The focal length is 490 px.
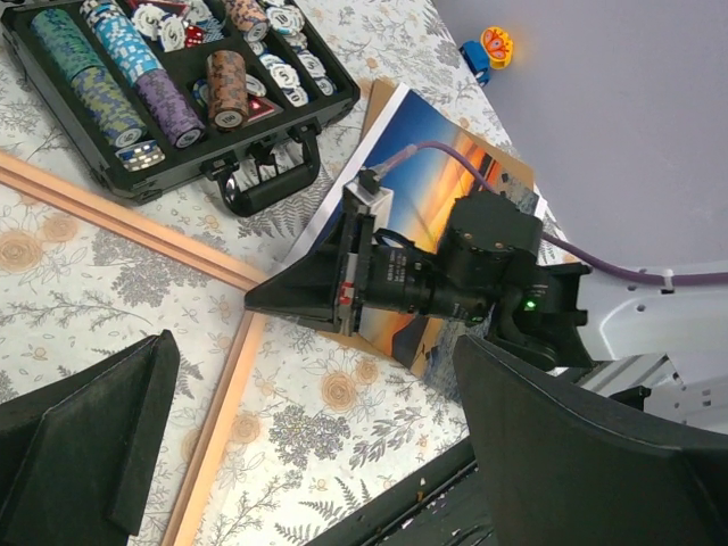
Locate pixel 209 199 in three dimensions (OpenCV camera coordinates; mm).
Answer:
(-165, -78, 510)

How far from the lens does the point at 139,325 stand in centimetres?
42.6

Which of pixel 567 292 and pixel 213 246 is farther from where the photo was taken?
pixel 213 246

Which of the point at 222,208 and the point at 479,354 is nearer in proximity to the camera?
the point at 479,354

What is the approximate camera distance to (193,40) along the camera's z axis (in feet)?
1.682

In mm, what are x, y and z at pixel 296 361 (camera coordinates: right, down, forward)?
(-69, 90, 492)

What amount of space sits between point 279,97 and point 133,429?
1.624 feet

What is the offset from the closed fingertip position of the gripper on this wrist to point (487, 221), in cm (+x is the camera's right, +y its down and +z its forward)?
(10.3, -5.7, 21.2)

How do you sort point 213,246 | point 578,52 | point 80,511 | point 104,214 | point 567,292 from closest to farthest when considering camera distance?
point 80,511, point 567,292, point 104,214, point 213,246, point 578,52

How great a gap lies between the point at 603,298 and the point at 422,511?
28.1 cm

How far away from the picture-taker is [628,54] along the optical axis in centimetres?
74.1

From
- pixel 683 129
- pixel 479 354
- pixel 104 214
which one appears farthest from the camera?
pixel 683 129

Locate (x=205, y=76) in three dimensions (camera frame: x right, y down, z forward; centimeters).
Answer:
(-16.7, -20.7, 50.3)

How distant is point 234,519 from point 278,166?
35.9 cm

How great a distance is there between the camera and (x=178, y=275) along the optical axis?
18.17 inches

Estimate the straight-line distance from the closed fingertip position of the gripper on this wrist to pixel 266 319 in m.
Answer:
0.355

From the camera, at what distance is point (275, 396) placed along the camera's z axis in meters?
0.467

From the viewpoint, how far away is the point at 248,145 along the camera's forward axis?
502 mm

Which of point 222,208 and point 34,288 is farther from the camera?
point 222,208

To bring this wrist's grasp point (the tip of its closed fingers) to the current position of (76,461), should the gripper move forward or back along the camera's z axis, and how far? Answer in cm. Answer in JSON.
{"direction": "back", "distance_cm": 6.5}

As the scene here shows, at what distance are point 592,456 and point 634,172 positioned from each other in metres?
0.819

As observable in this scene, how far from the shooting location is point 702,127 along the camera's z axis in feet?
2.307

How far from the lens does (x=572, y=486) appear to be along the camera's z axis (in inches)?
3.25

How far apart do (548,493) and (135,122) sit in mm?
447

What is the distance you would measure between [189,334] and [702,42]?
0.739 m

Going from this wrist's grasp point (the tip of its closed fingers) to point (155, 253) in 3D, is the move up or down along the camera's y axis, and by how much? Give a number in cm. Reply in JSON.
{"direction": "up", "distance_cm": 4.0}

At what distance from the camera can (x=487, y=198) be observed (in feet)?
1.211
